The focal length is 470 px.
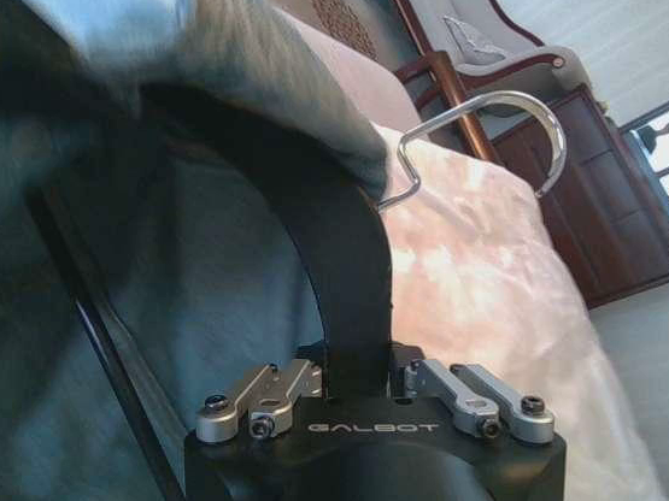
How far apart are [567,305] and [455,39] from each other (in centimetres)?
212.6

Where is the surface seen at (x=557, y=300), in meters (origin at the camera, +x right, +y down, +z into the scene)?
(0.508, 0.114, 1.069)

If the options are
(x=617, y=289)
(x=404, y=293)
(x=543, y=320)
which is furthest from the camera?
(x=617, y=289)

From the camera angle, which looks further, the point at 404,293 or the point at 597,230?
the point at 597,230

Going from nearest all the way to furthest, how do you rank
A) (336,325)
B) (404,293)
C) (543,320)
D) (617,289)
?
(336,325) → (404,293) → (543,320) → (617,289)

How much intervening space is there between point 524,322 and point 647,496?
0.635 metres

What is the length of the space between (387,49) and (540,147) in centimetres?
111.8

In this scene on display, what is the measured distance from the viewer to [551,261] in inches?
47.17

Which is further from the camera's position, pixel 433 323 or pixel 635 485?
pixel 635 485

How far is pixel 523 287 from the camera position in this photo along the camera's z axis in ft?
3.104

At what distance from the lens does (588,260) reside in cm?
256.1

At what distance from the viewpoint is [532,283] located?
3.282 feet

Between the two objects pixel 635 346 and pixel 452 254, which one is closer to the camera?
pixel 452 254

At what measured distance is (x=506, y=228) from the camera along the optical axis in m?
1.044

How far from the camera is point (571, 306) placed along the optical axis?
3.765 ft

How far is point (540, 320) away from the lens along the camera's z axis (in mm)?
909

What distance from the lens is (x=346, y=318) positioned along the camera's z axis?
181 mm

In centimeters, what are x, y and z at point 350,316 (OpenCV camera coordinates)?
(0.6, 2.5, 18.1)

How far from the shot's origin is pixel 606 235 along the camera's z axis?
2510 mm

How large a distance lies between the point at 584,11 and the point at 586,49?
0.802 ft

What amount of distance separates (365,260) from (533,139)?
285.4 centimetres

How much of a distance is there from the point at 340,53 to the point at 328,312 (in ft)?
3.853

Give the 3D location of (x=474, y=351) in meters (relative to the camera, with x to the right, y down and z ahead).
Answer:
(0.190, 0.137, 0.640)
